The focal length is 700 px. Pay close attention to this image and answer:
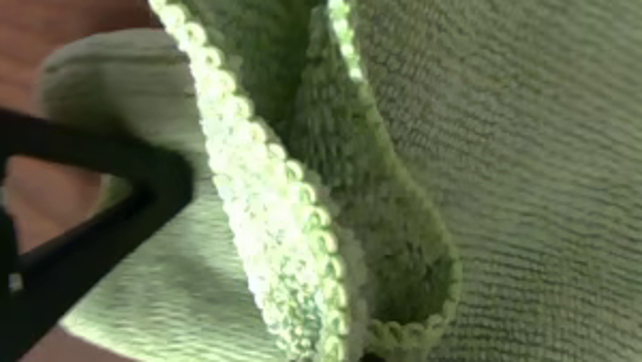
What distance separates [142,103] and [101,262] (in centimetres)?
4.7

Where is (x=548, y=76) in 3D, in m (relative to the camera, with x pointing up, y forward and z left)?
(0.021, 0.140, -0.046)

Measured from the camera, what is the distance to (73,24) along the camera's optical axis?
0.254m

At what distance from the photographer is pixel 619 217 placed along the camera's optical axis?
143 millimetres

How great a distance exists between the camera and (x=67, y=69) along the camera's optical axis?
20.5 cm

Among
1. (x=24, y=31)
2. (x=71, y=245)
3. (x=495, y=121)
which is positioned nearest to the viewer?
(x=495, y=121)

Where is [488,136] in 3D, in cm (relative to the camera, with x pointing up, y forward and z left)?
(0.9, 13.8, -3.4)

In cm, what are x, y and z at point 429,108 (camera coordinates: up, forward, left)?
(1.4, 13.2, -2.1)

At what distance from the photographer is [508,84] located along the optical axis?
5.43 inches

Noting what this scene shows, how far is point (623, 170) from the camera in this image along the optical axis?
0.143 meters

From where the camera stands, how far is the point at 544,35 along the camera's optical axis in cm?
13.8

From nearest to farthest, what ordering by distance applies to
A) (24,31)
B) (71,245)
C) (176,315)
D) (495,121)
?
1. (495,121)
2. (71,245)
3. (176,315)
4. (24,31)

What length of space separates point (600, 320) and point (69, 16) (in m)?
0.207

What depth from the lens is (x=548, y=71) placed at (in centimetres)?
14.0

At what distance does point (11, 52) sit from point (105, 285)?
11.0cm

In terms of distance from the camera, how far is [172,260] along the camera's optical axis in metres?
0.216

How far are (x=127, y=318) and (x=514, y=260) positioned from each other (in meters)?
0.129

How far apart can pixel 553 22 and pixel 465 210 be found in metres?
0.042

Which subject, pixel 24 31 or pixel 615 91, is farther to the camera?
pixel 24 31

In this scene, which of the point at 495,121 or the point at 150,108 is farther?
the point at 150,108

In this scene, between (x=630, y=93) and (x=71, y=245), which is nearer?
(x=630, y=93)

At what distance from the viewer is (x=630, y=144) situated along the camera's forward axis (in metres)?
0.143
